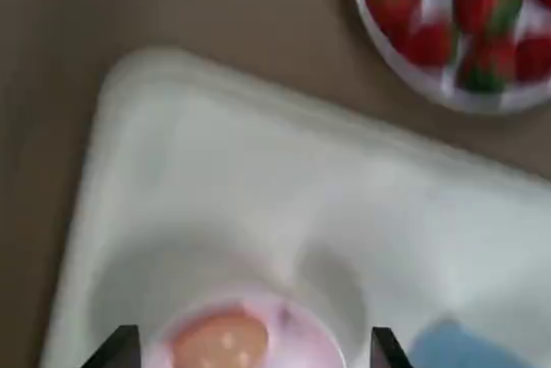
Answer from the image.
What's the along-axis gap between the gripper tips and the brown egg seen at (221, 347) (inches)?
Approx. 2.6 in.
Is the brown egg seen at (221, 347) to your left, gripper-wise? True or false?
true
